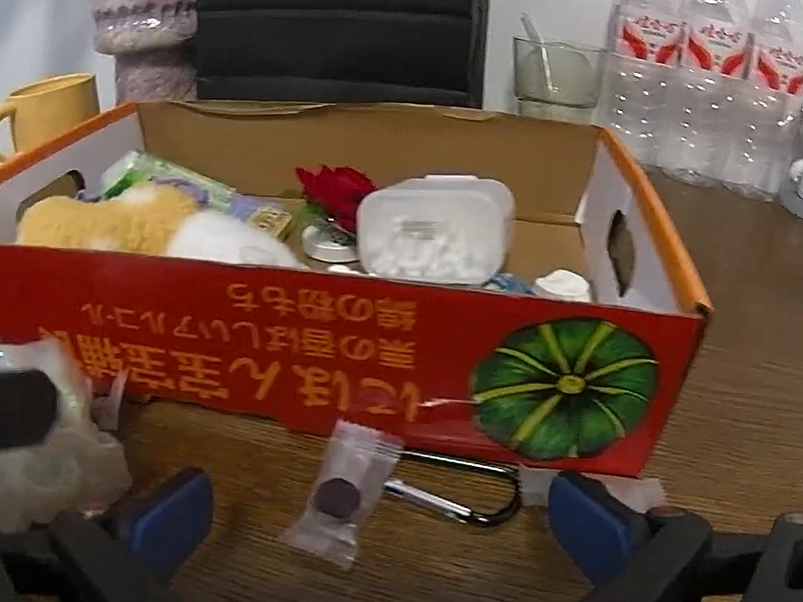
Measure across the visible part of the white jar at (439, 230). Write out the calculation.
Physical size ≈ 6.9 cm
Edge pixels: (357, 230), (511, 230)
Size in pixels = 511 - 357 = 154 px
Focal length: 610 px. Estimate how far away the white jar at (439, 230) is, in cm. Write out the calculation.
Distance = focal length * physical size / size in pixels = 610 * 6.9 / 154 = 27.3 cm
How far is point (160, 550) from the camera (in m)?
0.11
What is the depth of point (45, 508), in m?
0.14
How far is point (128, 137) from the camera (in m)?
0.39
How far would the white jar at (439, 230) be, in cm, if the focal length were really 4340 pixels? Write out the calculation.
Distance = focal length * physical size / size in pixels = 4340 * 6.9 / 154 = 194.5 cm
